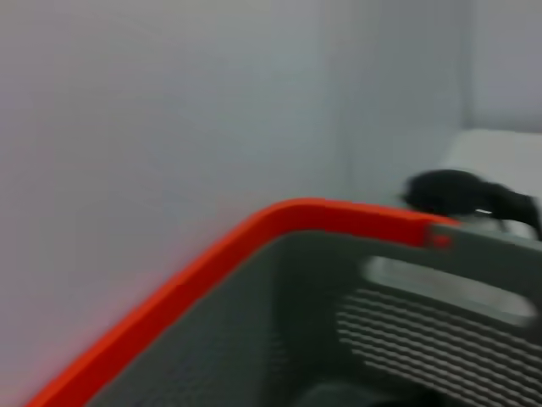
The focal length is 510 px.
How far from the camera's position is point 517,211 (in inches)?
18.40

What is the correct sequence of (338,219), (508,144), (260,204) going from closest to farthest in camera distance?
1. (338,219)
2. (260,204)
3. (508,144)

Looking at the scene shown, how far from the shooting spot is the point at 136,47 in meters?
0.302

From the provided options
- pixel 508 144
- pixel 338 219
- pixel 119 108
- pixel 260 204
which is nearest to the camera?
pixel 119 108

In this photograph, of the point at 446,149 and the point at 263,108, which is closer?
the point at 263,108

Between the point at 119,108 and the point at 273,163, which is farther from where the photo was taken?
the point at 273,163

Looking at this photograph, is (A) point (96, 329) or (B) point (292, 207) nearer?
(A) point (96, 329)

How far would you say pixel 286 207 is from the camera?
0.380 metres

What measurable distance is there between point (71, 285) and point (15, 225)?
5.0 cm

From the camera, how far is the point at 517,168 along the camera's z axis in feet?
2.323

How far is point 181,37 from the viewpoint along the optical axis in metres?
0.328

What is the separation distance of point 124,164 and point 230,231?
114 mm

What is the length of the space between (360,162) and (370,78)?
0.090m

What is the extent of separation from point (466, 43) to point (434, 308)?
0.558m

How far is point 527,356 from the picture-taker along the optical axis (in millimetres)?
339

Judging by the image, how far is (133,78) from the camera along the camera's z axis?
0.303 m

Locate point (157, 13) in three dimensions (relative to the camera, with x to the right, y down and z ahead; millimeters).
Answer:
(-64, -115, 309)

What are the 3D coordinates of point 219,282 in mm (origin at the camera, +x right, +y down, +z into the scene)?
(-32, 53, 359)

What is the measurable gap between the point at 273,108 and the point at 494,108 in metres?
0.544

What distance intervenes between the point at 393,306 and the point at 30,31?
11.66 inches

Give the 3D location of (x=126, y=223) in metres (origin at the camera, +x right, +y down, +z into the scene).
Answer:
(-0.085, 0.010, 0.317)

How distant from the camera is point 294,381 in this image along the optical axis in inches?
17.77

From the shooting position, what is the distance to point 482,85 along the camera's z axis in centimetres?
81.2
